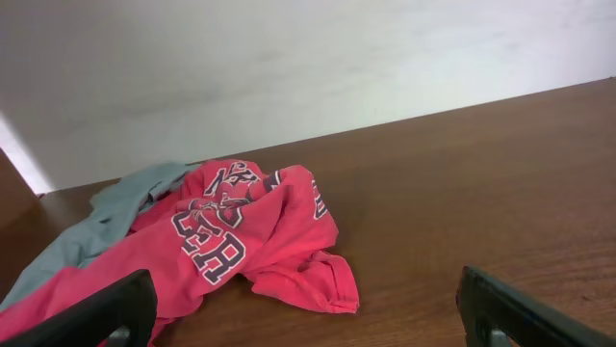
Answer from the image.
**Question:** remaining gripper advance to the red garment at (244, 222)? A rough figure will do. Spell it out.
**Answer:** one hundred sixty-six millimetres

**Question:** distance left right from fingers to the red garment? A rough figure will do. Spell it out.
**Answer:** left fifty-eight millimetres

